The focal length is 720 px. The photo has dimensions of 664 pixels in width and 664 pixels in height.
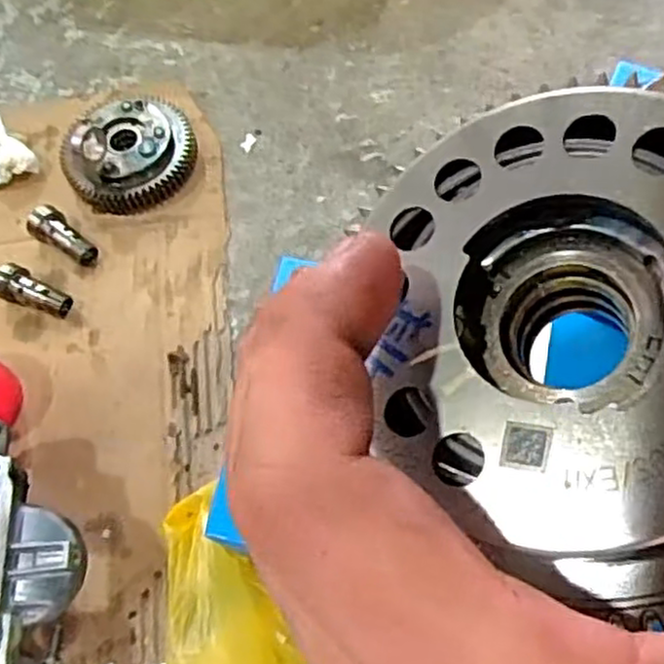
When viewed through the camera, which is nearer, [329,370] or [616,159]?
[329,370]

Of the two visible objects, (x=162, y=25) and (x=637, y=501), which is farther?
(x=162, y=25)

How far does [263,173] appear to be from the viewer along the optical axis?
565mm

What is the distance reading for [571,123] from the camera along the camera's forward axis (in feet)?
0.37

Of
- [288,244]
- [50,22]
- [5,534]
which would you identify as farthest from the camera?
[50,22]

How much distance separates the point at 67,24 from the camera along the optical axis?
65.6 cm

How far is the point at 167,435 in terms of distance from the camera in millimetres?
471

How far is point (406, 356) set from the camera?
114 millimetres

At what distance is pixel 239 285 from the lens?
1.707 feet

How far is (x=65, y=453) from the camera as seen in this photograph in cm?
46.9

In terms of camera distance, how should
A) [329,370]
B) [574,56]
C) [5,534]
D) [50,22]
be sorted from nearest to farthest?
[329,370] → [5,534] → [574,56] → [50,22]

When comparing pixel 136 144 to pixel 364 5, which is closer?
pixel 136 144

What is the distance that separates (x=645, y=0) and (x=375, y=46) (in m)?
0.23

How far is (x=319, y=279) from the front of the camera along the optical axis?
0.309 feet

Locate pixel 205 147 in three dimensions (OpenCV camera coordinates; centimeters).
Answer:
(-9.9, -14.5, 57.4)

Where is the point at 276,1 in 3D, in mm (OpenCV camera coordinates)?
(-48, -287, 636)

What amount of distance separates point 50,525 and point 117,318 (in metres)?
0.17

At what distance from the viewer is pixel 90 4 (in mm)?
663

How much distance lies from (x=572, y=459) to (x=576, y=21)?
605 mm

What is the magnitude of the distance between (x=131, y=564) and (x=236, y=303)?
0.19m

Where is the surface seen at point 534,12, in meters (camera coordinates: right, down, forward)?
(0.174, -0.272, 0.613)

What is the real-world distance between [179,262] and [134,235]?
4.3 centimetres
